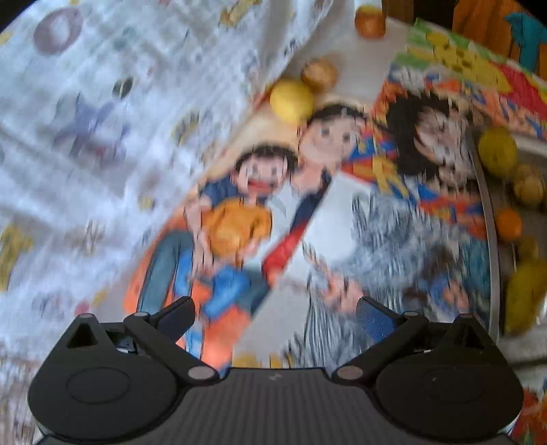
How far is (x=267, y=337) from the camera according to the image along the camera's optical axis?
205 mm

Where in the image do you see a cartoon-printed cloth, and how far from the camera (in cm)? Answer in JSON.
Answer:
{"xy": [342, 212], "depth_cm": 23.6}

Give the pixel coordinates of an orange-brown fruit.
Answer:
(369,21)

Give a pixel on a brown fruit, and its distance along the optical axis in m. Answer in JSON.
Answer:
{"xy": [318, 73], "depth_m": 0.289}

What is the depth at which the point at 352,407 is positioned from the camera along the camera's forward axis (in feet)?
0.152

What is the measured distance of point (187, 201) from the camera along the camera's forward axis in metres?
0.289

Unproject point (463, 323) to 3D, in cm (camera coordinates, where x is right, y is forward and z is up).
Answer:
(7.3, 7.4, -3.3)

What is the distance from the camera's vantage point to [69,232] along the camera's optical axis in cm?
15.2

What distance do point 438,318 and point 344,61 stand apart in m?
0.404

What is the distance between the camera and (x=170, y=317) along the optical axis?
0.344ft

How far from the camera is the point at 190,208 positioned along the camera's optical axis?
0.934 feet

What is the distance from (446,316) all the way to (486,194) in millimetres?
137

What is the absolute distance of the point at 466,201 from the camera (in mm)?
211

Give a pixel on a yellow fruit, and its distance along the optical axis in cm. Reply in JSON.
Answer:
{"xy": [291, 100], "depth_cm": 26.9}

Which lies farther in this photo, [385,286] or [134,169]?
[385,286]

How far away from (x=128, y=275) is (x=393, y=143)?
345 millimetres

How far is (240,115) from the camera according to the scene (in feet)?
0.856

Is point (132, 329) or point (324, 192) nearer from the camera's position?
point (132, 329)

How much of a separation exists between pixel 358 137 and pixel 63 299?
0.359 metres

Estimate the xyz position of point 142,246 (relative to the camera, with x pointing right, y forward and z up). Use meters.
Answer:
(-0.136, 0.233, -0.010)

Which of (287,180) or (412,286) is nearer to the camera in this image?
(412,286)
